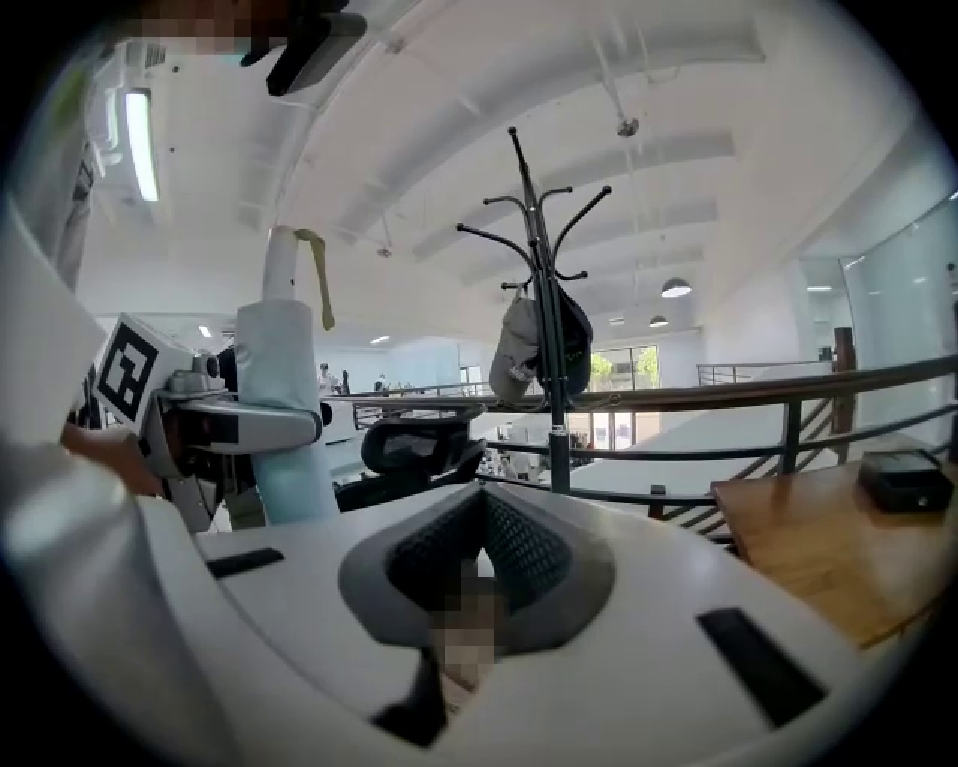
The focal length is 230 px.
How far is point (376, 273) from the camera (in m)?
4.128
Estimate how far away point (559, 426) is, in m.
0.556
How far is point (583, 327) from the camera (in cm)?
55.6
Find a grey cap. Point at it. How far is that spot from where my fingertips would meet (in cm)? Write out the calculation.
Where the fingertips would meet: pixel (467, 487), depth: about 10.7 cm
Grey cap: pixel (517, 355), depth: about 58.2 cm
Forward = object depth - fingertip depth = 58.2 - 10.7 = 47.5 cm
Right of the fingertips: about 10.1 cm
Down from the fingertips: about -11.7 cm
Straight-line distance = sqrt(forward^2 + right^2 + down^2) = sqrt(47.5^2 + 10.1^2 + (-11.7)^2) = 50.0 cm
